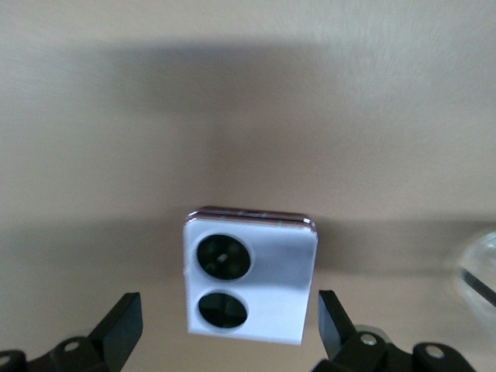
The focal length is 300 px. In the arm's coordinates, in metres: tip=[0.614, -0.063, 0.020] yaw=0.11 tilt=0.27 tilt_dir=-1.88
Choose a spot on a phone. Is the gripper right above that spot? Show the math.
Phone: pixel (249, 279)
Where the gripper would land: (235, 274)
Offset right in the picture ≈ 0.009 m
Offset up in the picture ≈ -0.004 m
Picture right, in the arm's axes = (cos(yaw), sin(yaw)) = (cos(0.11), sin(0.11)) = (0.994, 0.110)
Picture up, in the arm's axes = (-sin(yaw), cos(yaw)) = (-0.110, 0.994)
Move = offset right * picture right + offset up * picture up = 0.009 * (0.994, 0.110) + (-0.004) * (-0.110, 0.994) = (0.009, -0.003) m
Target = tip + move = (0.614, -0.063) + (0.009, -0.003) = (0.623, -0.066) m
Distance to move = sqrt(0.009^2 + (-0.003)^2) = 0.009 m
Lined up (within 0.02 m)? 0.009 < 0.02, so yes
